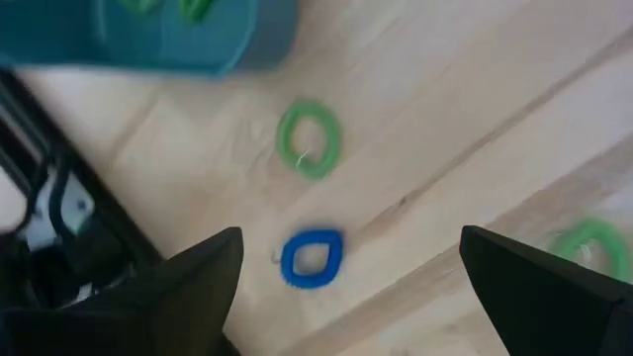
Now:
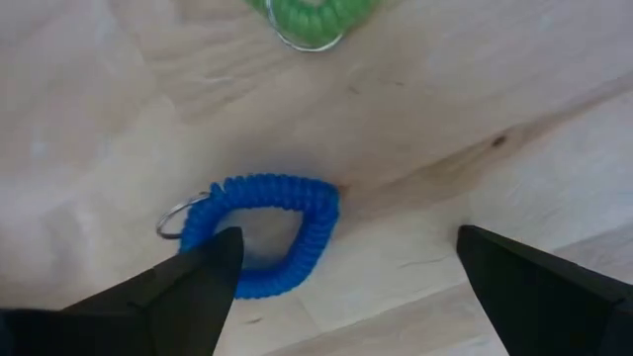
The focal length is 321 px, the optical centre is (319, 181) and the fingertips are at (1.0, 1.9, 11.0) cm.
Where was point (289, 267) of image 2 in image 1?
[327, 271]
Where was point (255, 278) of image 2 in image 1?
[313, 277]
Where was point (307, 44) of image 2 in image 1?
[316, 178]
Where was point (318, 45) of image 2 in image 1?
[321, 178]
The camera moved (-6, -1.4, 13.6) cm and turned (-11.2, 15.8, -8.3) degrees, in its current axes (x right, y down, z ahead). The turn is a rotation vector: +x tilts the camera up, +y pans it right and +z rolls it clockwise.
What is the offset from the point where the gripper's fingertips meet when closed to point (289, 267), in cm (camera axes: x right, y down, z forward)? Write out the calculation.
Match in image 1: (327, 271)
Lens distortion: small
Corrected for the turn = (327, 271) rotated by (11.2, -15.8, 8.3) degrees = (229, 202)
Disparity in y = 202 − 267 = -65 px
Pixels from centre = 202 − 181 = 21 px
Depth = (focal length × move down − pixels from centre × move ahead) / disparity = (321 × (-1.4) − 21 × 13.6) / (-65) = (-449.4 − 285.6) / (-65) = -735 / (-65) = 11.3 cm
Right of the camera = (x − centre x) × depth / focal length = (289 − 319) × 11.3 / 321 = -1.1 cm
Down from the camera = (y − centre y) × depth / focal length = (267 − 181) × 11.3 / 321 = 3.0 cm
Offset = (right, down, depth) − fingertips = (-1.1, 3.0, 11.3) − (1.0, 1.9, 11.0) = (-2.1, 1.1, 0.3) cm
Between the fingers? maybe
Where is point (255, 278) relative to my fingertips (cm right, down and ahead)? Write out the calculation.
Match in image 1: (313, 277)
Lens distortion: small
Corrected for the turn = (313, 277) rotated by (11.2, -15.8, 8.3) degrees = (214, 206)
Disparity in y = 206 − 278 = -72 px
Pixels from centre = 206 − 181 = 25 px
Depth = (focal length × move down − pixels from centre × move ahead) / disparity = (321 × (-1.4) − 25 × 13.6) / (-72) = (-449.4 − 340) / (-72) = -789.4 / (-72) = 11.0 cm
Right of the camera = (x − centre x) × depth / focal length = (255 − 319) × 11.0 / 321 = -2.2 cm
Down from the camera = (y − centre y) × depth / focal length = (278 − 181) × 11.0 / 321 = 3.3 cm
Offset = (right, down, depth) − fingertips = (-2.2, 3.3, 11.0) − (1.0, 1.9, 11.0) = (-3.2, 1.4, 0.0) cm
Between the fingers? maybe
